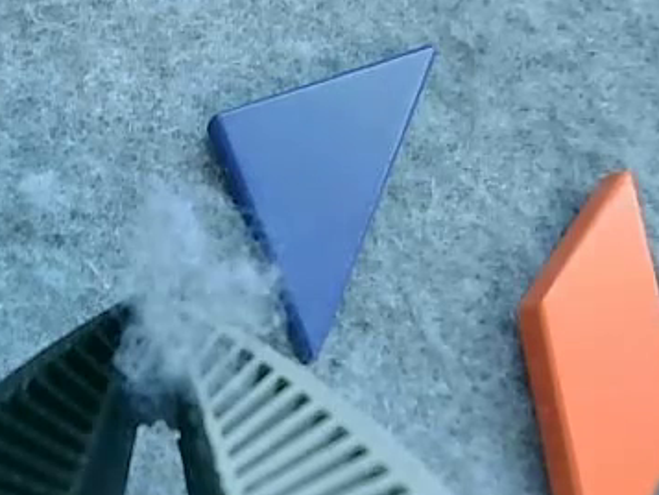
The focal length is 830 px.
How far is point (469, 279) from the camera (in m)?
0.153
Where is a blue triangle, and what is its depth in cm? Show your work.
Position in the image: (333, 174)
Edge pixels: (211, 145), (377, 207)
Size in the image = sqrt((377 - 211)^2 + (207 - 145)^2) = 177 px
Real size: about 3.1 cm
Distance from the camera = focal length * real size / size in the image = 830 * 3.1 / 177 = 14.5 cm
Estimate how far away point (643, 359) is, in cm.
14.6
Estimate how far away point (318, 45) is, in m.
0.160
